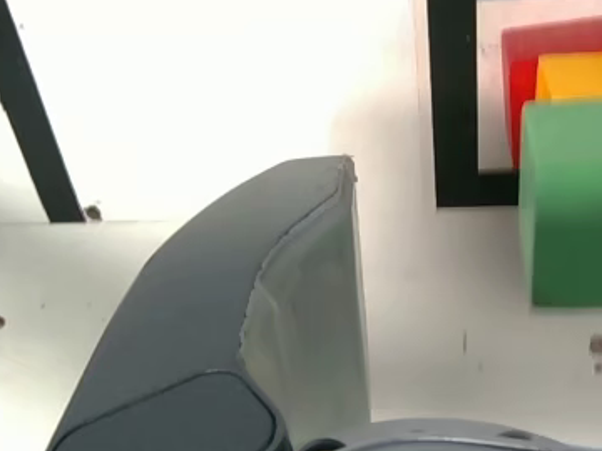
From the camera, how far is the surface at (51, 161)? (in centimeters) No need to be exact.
It's 31 centimeters away.
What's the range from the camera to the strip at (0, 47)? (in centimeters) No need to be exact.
It's about 29 centimeters away.
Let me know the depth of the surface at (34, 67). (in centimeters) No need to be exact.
Around 29 centimeters.
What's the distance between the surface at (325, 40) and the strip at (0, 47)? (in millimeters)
It comes to 141 millimeters.
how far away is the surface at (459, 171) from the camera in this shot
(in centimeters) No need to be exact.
27 centimeters, roughly.
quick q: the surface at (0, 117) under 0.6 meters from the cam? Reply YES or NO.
YES
